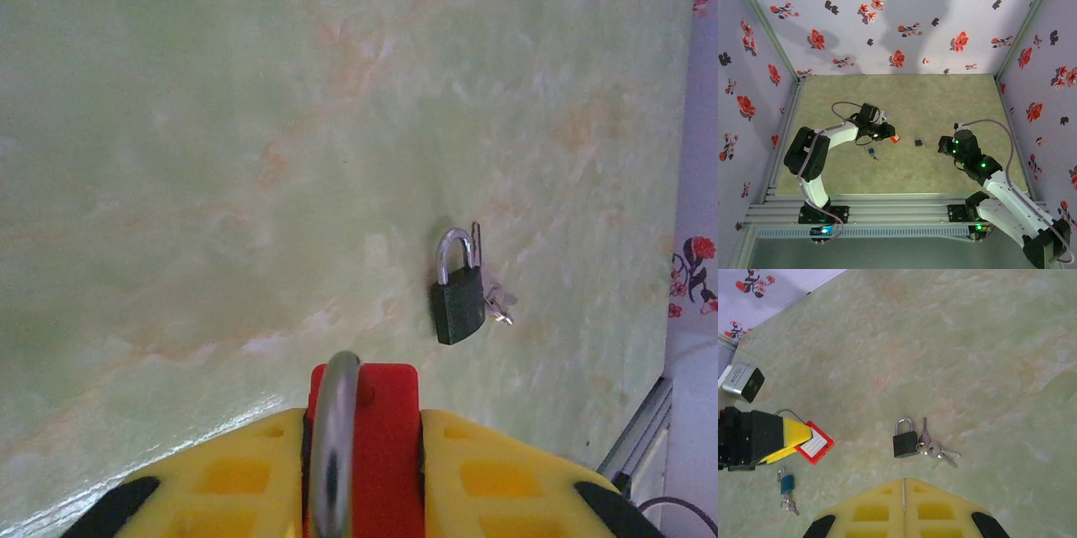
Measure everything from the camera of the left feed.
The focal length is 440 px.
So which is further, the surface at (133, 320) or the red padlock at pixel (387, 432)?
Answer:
The surface at (133, 320)
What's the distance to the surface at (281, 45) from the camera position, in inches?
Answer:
5.4 in
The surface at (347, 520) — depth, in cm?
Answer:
6.1 cm
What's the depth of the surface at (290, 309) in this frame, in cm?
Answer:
15.1 cm
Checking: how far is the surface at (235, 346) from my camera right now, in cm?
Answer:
13.8 cm
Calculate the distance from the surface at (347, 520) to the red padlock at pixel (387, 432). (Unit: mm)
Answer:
19 mm
